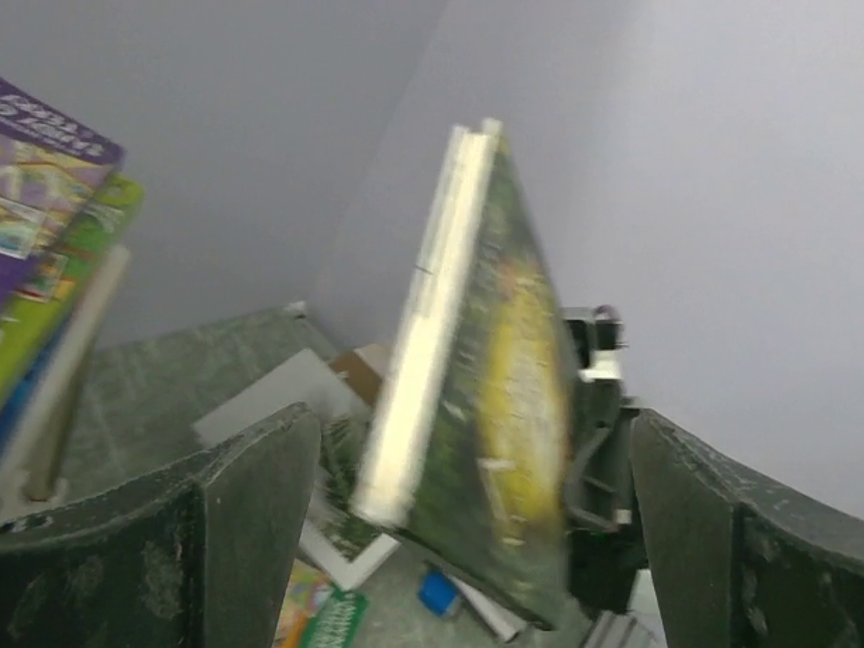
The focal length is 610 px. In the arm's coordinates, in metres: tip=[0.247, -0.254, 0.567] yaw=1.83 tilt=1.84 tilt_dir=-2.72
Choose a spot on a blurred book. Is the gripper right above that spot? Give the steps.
Blurred book: at (486, 381)
Spot straight below the gripper: (425, 480)
Error right in the image ≈ 0.017 m
Error up in the image ≈ 0.057 m
Image right, in the arm's axes = (cos(yaw), sin(yaw)) = (cos(1.83), sin(1.83)) = (-0.256, 0.967)
Image up, in the arm's axes = (-sin(yaw), cos(yaw)) = (-0.967, -0.256)
Move = error right × image right + error up × image up = 0.017 × (-0.256, 0.967) + 0.057 × (-0.967, -0.256) = (-0.059, 0.002) m
Target = tip + move = (0.247, -0.254) + (-0.059, 0.002) = (0.188, -0.252) m
Length of the move = √((-0.059)² + 0.002²) = 0.059 m
Lined up (within 0.02 m)? 0.059 ≥ 0.02, so no
